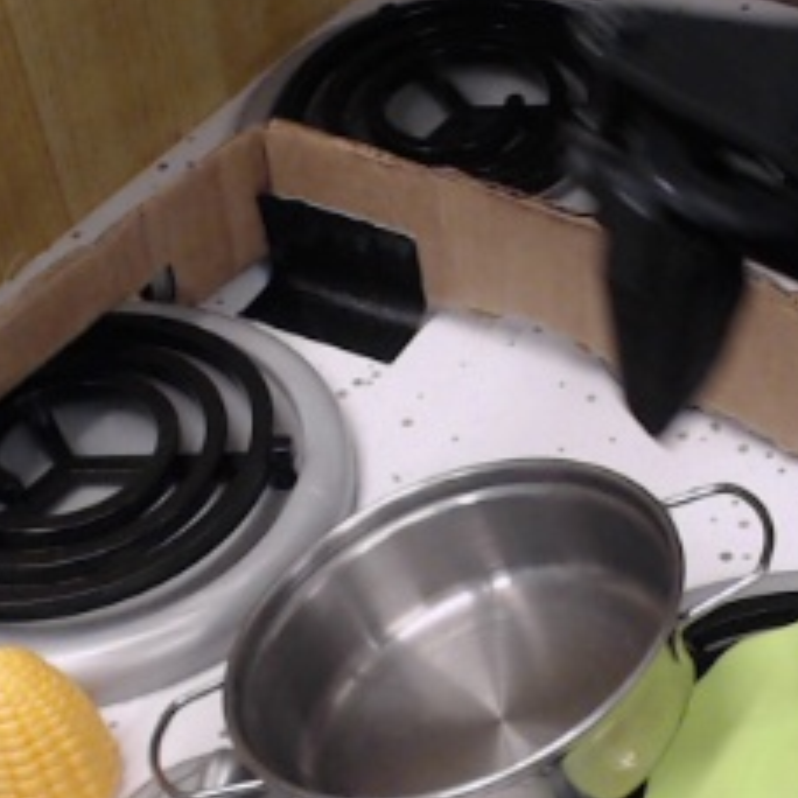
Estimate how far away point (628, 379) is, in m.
0.335
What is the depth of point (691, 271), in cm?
31.7
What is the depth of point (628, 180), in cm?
30.5
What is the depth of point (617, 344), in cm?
33.0
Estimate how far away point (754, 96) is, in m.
0.296
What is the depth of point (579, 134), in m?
0.315
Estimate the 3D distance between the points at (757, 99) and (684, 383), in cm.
5.9
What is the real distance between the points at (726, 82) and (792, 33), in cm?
1.5
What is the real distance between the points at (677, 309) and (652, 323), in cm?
0.5
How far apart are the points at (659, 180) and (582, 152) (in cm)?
1.8
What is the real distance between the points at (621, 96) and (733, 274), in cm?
4.1
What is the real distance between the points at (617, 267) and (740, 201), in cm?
2.1
